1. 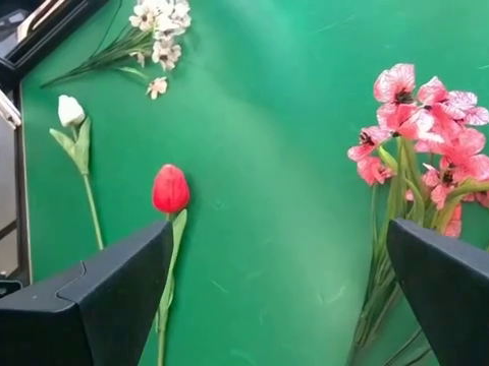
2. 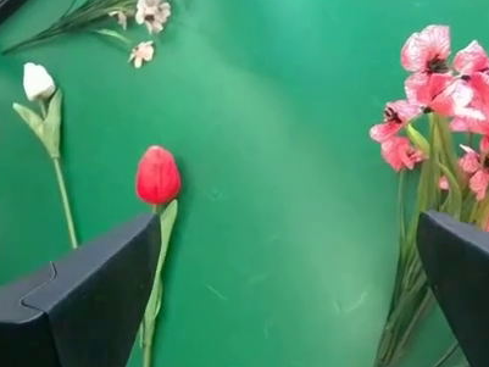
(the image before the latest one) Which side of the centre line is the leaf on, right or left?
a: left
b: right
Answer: a
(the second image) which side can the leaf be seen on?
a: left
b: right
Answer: a
